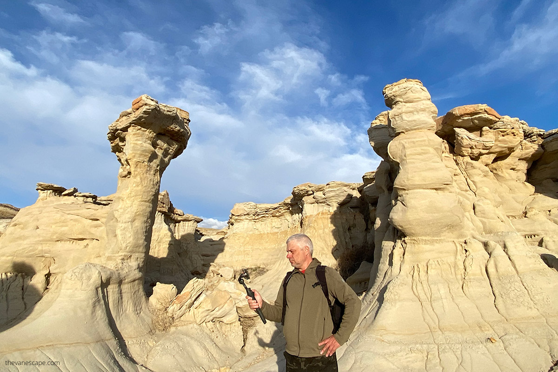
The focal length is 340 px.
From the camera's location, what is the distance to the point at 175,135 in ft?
29.9

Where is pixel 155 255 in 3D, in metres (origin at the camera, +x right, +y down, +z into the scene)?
(-5.17, 2.91, 14.41)

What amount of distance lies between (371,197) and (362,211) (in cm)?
204

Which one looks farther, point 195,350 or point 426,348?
point 195,350

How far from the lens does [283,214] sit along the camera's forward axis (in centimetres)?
1978

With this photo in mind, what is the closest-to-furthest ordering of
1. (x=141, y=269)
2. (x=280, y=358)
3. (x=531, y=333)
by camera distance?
(x=531, y=333), (x=280, y=358), (x=141, y=269)

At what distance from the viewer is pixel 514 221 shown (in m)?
8.96

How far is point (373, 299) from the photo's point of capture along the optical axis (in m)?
7.04

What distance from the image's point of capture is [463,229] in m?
6.84

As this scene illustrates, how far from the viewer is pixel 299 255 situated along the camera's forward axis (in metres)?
2.76

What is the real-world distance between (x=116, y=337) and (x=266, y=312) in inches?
186

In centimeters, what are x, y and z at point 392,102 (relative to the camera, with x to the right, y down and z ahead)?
(274, -203, 834)

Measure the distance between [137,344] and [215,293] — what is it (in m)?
2.14

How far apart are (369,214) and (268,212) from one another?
709 centimetres

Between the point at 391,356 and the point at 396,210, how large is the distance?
2.83 meters

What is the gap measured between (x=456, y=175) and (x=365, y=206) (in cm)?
645

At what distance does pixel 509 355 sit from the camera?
5184 mm

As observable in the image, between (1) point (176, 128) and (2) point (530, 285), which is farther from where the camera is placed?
(1) point (176, 128)

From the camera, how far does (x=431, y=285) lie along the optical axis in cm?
640

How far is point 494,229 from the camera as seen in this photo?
25.0 feet

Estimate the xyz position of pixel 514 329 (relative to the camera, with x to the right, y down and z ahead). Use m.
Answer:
(3.76, 2.29, 5.49)

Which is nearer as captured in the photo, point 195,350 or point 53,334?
point 53,334

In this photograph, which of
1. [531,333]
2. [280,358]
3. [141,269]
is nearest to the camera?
[531,333]
